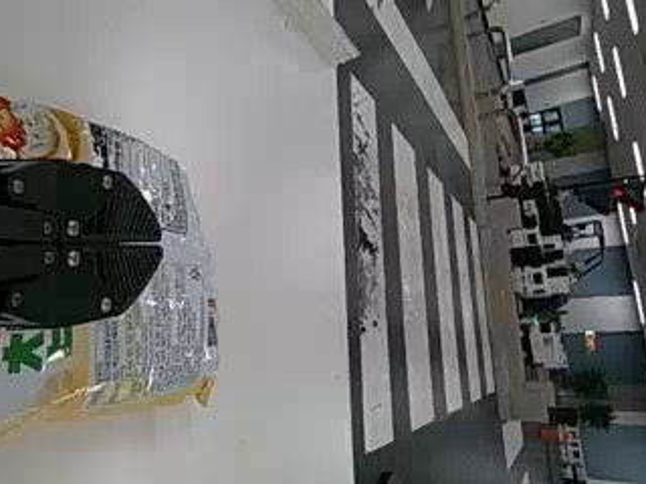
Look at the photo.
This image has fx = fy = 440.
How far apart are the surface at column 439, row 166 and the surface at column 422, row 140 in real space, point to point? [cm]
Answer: 53.5
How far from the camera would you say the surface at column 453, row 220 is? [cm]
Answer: 492.8
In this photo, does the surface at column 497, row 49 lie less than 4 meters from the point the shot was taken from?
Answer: No.
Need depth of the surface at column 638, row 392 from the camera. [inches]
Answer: 484.4
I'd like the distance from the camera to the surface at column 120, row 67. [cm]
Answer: 32.6
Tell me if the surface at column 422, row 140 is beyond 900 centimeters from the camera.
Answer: No.
